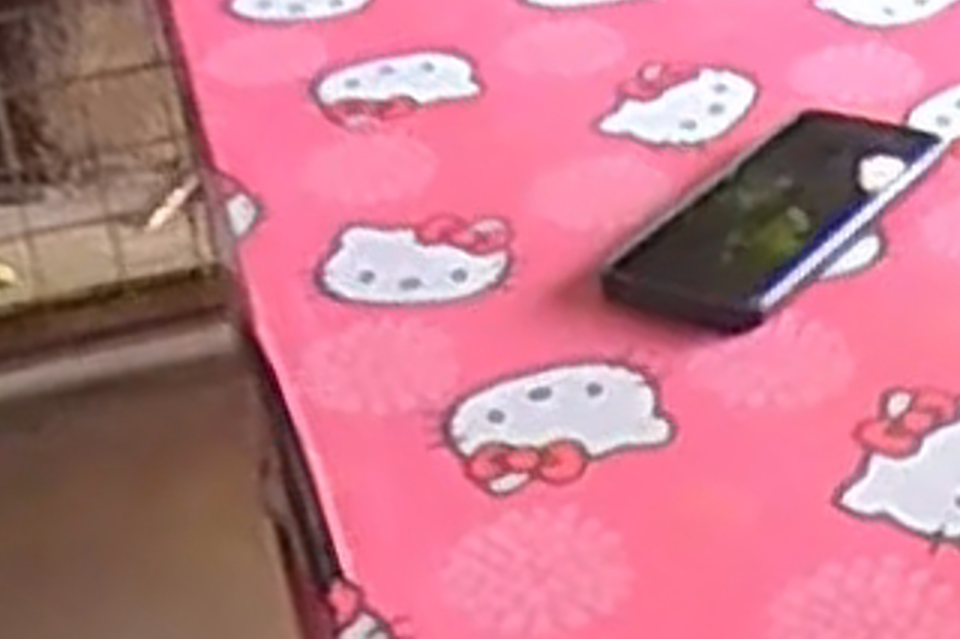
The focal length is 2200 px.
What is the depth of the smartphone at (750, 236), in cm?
92.7
